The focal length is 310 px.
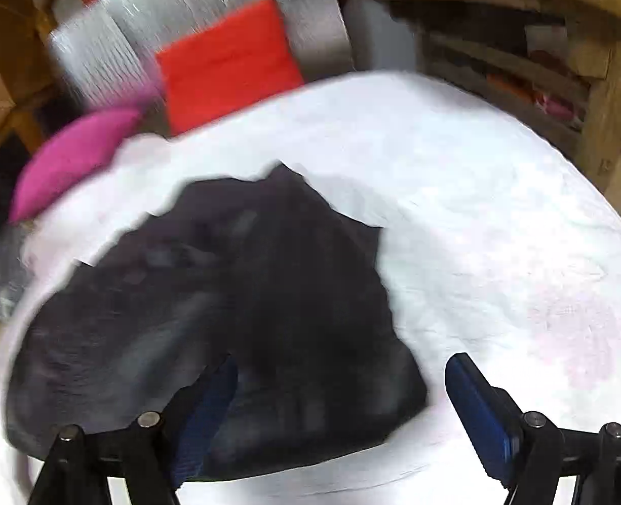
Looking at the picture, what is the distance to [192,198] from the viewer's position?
0.349m

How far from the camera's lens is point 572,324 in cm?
17.6

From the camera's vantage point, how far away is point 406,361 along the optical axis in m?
0.156

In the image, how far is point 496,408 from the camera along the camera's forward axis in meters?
0.068

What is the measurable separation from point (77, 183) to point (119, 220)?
27.0cm

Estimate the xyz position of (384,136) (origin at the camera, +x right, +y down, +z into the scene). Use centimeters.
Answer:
(10.1, -16.5, 41.0)

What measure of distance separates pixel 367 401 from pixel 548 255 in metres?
0.209

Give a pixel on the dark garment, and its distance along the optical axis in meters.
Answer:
(232,317), 0.193 meters

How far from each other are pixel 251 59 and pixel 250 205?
668mm

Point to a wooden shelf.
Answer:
(602, 79)

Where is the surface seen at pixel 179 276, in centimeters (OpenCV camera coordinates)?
(-11.1, 1.9, 24.6)

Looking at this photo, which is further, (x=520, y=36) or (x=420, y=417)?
(x=520, y=36)

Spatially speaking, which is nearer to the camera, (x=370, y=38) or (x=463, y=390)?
(x=463, y=390)

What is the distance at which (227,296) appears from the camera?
0.208 metres

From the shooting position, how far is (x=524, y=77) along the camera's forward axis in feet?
1.570

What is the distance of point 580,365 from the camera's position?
15.5cm

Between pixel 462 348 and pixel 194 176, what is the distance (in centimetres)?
49.3

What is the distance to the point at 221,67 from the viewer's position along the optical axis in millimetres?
753

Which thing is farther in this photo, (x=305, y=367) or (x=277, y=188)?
(x=277, y=188)
